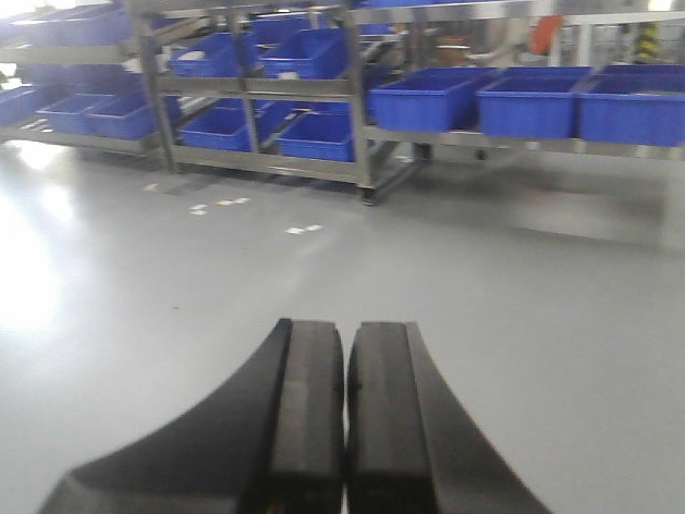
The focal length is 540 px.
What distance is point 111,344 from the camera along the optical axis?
1.753 meters

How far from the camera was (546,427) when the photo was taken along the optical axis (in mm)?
1322

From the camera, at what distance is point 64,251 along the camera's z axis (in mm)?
2428

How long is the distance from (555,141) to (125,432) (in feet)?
5.801

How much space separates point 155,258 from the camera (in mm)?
2279

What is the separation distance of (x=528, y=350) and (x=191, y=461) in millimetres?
1616

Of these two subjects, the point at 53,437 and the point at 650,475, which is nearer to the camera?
the point at 650,475

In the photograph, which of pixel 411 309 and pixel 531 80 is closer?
pixel 411 309

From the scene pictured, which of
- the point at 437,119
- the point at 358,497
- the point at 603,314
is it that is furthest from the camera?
the point at 437,119

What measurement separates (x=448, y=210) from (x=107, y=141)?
2213 millimetres

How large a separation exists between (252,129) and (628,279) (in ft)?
6.297

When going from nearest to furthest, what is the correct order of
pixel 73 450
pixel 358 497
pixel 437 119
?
pixel 358 497
pixel 73 450
pixel 437 119

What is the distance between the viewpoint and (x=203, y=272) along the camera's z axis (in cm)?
213.1

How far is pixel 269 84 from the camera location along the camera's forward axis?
2.650 m

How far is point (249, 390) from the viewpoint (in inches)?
3.72

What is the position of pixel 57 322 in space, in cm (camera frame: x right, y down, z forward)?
(-99.9, 23.0, 189.5)

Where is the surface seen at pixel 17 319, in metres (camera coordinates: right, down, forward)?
(-1.166, 0.224, 1.941)

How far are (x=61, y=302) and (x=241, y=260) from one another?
0.678 m

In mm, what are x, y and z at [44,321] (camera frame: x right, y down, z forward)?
(-1054, 228, 1910)

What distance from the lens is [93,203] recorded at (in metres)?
2.949

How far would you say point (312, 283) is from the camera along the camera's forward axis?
1.986 metres

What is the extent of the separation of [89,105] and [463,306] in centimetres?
316.6

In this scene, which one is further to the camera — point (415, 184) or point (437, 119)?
point (415, 184)
